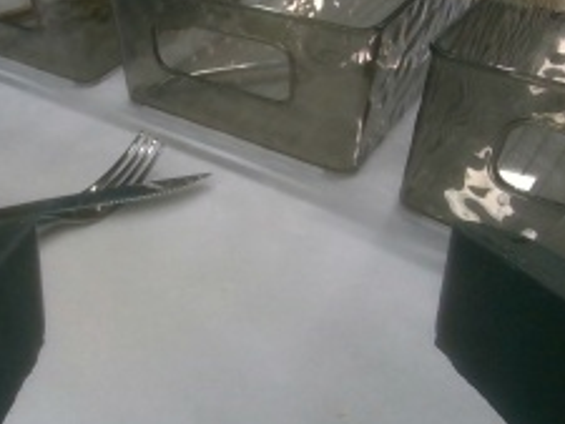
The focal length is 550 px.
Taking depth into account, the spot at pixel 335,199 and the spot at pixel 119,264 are 0.106 meters apart.
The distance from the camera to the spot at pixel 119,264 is 0.230 meters.
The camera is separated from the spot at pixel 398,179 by 0.279 meters.
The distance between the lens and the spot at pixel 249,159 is 0.287 meters.
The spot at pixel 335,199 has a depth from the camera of 0.267 meters.
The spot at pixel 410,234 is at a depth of 0.252 meters.
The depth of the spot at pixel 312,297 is 0.223 meters.
